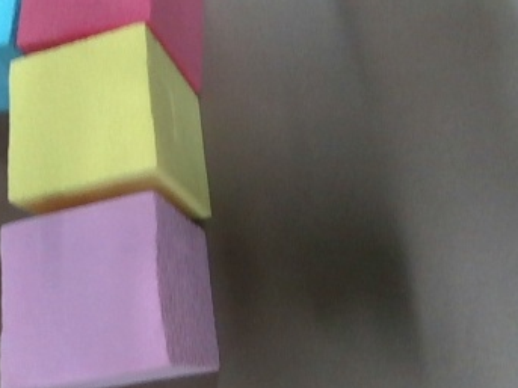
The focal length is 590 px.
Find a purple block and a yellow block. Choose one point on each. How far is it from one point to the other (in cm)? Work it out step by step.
Purple block: at (106, 293), depth ≈ 19.1 cm
Yellow block: at (106, 126), depth ≈ 20.8 cm
Difference across the image ≈ 5.7 cm
Depth difference = 20.8 - 19.1 = 1.7 cm
Straight-line distance = √(difference across the image² + depth difference²) = √(5.7² + 1.7²) = 5.9 cm
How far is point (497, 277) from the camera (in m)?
0.22
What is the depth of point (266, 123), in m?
0.26
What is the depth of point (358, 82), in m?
0.26
